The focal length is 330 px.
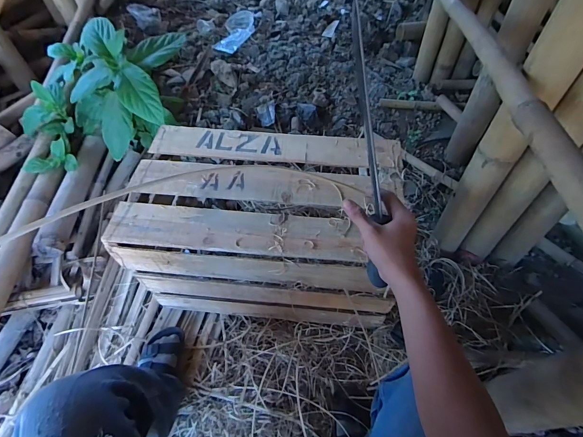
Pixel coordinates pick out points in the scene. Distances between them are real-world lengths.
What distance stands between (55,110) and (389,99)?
49.81 inches

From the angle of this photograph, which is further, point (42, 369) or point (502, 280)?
point (502, 280)

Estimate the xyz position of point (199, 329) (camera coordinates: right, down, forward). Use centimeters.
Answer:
(-25.0, 30.2, 88.7)

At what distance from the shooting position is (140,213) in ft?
2.169

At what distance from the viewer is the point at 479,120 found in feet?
3.519

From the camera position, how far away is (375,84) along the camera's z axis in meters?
1.486

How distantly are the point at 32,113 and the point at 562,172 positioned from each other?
1431 mm

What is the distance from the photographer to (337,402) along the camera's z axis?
2.433 feet

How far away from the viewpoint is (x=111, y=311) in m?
0.900

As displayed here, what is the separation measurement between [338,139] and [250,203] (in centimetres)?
45.0

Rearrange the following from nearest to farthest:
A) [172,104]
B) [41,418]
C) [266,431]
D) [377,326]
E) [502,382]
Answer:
[41,418] → [502,382] → [266,431] → [377,326] → [172,104]

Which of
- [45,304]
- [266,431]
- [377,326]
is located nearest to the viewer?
[266,431]

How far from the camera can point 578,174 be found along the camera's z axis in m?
0.373

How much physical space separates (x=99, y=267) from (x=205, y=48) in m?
1.252

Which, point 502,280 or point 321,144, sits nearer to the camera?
point 321,144

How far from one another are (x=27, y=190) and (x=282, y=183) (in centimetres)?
86.0

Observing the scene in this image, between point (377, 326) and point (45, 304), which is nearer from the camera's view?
point (377, 326)

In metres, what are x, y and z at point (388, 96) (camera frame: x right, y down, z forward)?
(0.431, -0.539, 1.441)

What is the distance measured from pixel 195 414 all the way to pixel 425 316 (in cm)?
63.6

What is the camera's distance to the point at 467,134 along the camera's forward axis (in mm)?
1136

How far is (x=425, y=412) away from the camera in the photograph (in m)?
0.378

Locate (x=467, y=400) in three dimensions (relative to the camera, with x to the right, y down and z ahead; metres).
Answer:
(0.189, 0.196, 0.350)

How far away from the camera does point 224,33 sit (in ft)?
5.699
